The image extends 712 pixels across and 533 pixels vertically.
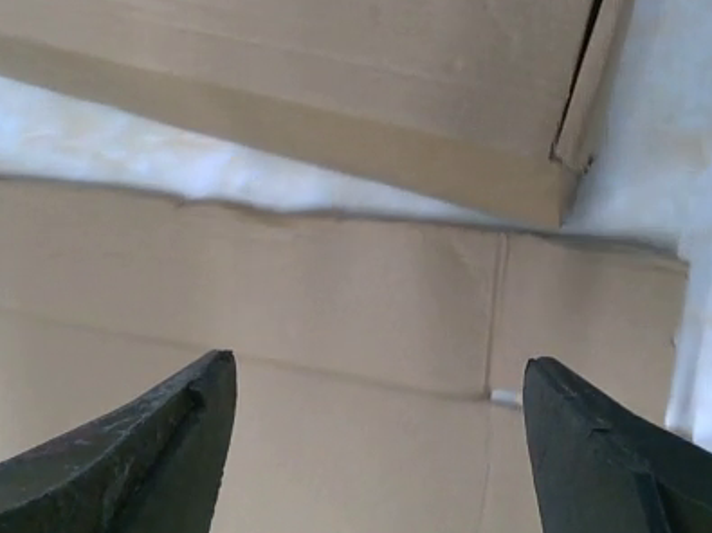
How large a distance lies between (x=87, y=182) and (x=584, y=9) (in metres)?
0.212

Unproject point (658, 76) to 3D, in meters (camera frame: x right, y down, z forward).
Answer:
(0.094, -0.059, 0.214)

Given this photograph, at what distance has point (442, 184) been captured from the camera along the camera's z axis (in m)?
0.223

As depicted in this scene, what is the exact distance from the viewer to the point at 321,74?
0.188 m

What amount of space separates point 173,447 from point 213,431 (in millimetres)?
24

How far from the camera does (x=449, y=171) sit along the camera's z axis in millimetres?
208

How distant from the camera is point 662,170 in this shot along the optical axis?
0.711ft

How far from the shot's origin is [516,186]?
0.656ft

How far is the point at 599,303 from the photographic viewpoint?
8.96 inches

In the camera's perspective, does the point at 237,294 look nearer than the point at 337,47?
No

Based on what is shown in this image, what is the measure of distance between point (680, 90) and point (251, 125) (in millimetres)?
135

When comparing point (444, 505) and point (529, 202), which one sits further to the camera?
point (444, 505)

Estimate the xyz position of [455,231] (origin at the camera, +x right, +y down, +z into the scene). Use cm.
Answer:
(3.4, -1.2, 24.2)

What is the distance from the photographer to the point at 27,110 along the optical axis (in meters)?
0.302

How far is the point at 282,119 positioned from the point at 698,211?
0.430 ft

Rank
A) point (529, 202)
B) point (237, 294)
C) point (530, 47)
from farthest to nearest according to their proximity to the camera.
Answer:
point (237, 294)
point (529, 202)
point (530, 47)

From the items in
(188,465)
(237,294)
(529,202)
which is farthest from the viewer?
(237,294)

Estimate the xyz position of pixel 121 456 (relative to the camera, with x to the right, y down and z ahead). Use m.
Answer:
(-0.029, 0.024, 0.089)

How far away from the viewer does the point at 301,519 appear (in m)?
0.275

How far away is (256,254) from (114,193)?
6.8 cm

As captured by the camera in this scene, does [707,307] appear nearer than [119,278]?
Yes

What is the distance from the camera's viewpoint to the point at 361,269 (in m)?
0.256

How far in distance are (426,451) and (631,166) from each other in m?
0.121
